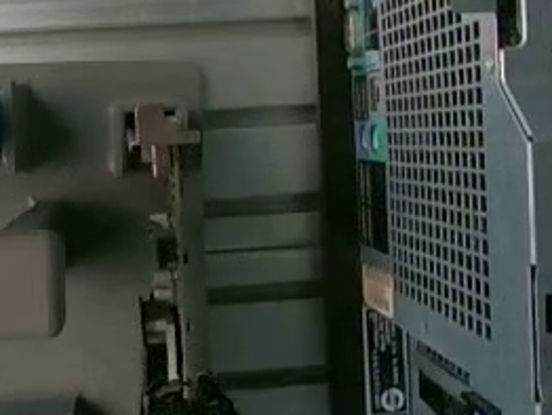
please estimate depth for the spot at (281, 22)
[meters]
about 0.375m
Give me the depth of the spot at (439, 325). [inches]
about 11.4in
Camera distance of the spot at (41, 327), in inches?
about 8.8in
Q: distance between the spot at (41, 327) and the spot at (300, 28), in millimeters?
about 205mm
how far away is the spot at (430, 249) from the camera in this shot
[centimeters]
about 29.5cm
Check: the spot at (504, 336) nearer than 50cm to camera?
yes
